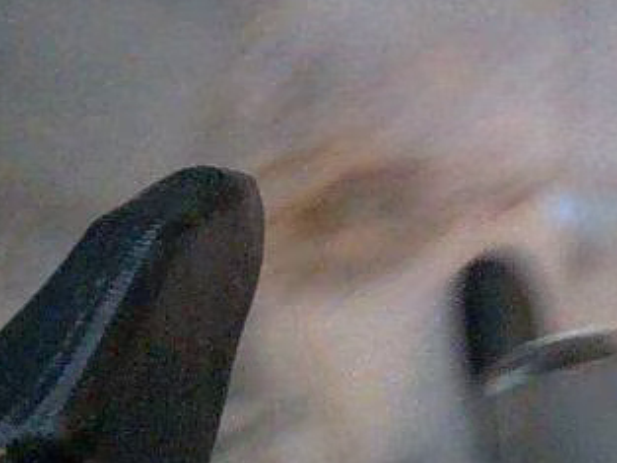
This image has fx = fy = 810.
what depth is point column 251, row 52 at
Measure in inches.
Close to 25.3 inches.
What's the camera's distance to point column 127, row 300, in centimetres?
Estimated at 7.1 centimetres.
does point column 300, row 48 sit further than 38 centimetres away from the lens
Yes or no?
yes
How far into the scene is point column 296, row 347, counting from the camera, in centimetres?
Somewhere near 65.0 centimetres.
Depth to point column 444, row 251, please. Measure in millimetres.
It's 624 millimetres away.
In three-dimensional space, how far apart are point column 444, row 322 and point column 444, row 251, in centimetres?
Roughly 5.6 centimetres.
